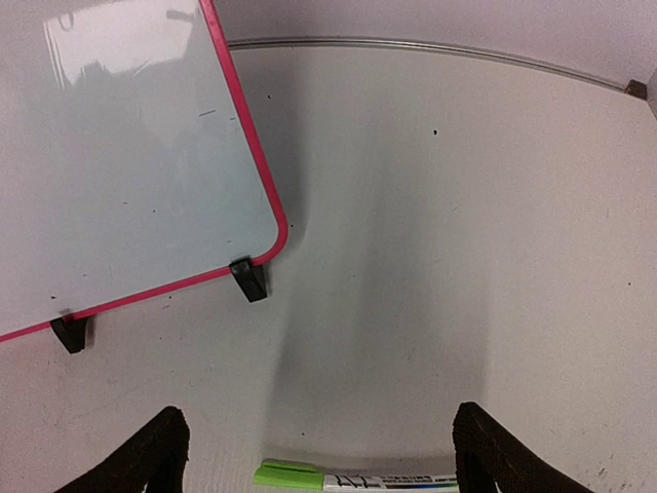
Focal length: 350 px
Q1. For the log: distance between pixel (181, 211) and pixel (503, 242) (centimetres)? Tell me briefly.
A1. 21.9 cm or so.

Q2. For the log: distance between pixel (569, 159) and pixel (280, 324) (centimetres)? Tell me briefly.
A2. 28.7 cm or so.

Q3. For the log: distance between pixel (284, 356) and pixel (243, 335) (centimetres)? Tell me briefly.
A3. 3.2 cm or so.

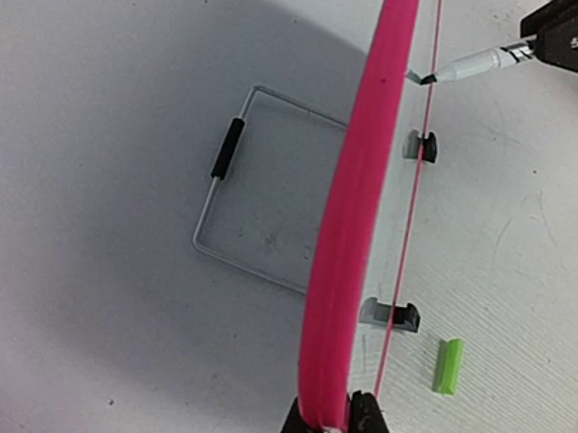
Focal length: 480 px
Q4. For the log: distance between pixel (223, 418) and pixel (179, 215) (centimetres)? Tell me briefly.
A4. 14.5 cm or so.

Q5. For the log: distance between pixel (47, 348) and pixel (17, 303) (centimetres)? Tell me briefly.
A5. 3.8 cm or so.

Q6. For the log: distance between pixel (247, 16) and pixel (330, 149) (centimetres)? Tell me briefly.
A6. 16.7 cm or so.

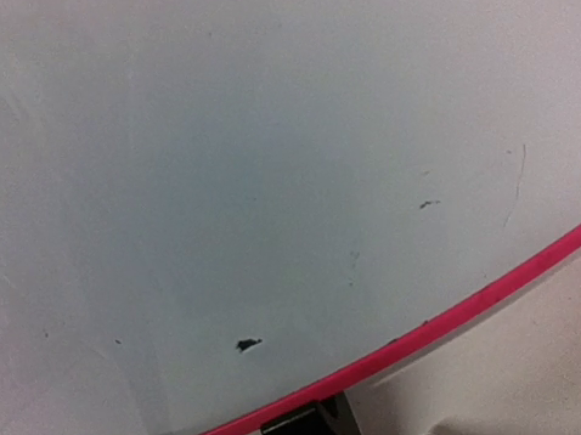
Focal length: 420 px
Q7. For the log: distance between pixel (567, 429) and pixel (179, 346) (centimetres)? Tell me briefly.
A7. 10.0 cm or so.

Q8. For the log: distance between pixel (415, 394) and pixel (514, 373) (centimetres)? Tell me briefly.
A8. 2.8 cm or so.

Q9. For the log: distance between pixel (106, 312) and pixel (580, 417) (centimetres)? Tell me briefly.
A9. 12.1 cm or so.

